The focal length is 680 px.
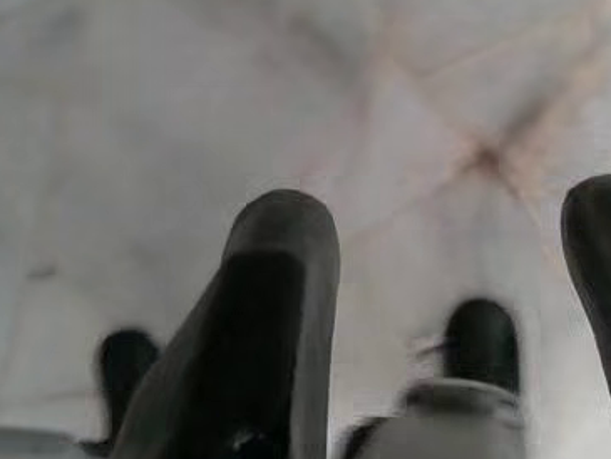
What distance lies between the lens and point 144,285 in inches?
27.28

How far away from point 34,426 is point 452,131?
51.0 cm

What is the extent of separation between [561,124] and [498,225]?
10.8 centimetres

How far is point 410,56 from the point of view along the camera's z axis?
623mm

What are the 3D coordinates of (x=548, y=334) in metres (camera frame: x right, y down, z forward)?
(0.218, 0.094, 0.594)

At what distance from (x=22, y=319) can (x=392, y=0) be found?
1.599 feet

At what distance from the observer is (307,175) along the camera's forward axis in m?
0.651

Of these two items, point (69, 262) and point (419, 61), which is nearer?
point (419, 61)

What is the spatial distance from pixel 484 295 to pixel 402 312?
0.077 m

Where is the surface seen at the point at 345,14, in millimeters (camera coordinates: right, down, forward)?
(39, -206, 639)

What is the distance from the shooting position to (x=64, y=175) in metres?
0.722

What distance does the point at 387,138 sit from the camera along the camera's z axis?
24.82 inches

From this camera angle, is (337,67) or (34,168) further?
(34,168)

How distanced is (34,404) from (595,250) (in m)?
0.730

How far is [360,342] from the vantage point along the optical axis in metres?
0.640

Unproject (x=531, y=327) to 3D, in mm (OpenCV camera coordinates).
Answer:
(204, 88, 598)

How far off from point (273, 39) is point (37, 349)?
1.283ft

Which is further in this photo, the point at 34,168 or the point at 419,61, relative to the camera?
the point at 34,168

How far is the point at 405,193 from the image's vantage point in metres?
0.627

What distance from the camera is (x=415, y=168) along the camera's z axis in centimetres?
62.4

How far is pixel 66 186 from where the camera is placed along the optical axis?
2.361ft
